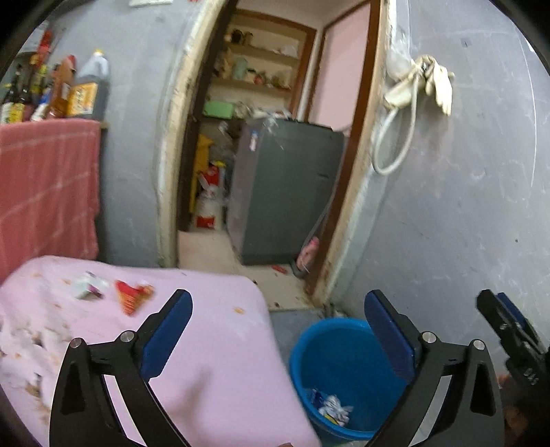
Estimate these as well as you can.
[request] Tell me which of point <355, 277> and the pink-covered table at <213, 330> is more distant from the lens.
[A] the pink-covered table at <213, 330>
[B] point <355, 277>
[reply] B
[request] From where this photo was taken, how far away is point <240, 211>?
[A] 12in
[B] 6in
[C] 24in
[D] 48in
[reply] D
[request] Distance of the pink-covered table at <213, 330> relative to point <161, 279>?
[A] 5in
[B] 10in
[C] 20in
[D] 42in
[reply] A
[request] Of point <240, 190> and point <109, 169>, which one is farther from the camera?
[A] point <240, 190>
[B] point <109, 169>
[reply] A
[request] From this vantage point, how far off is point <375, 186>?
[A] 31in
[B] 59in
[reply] A
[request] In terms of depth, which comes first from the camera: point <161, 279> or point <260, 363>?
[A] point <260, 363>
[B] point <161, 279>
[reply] A
